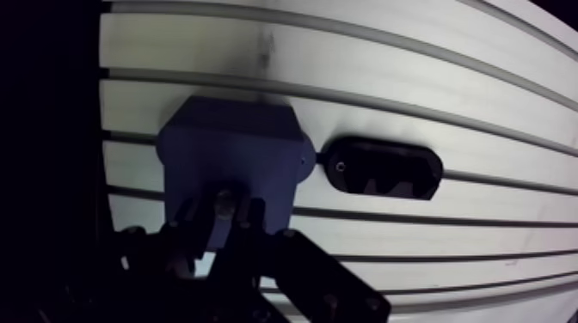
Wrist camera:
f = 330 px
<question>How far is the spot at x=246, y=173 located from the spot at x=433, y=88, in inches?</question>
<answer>6.4 in</answer>
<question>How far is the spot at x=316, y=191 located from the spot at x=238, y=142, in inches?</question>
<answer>4.6 in</answer>
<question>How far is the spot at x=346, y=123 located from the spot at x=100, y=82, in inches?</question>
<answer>7.5 in</answer>
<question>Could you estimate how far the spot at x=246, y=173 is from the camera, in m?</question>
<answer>0.175 m</answer>
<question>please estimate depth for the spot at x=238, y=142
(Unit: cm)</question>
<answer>16.8 cm</answer>
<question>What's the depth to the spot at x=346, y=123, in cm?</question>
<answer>24.3 cm</answer>
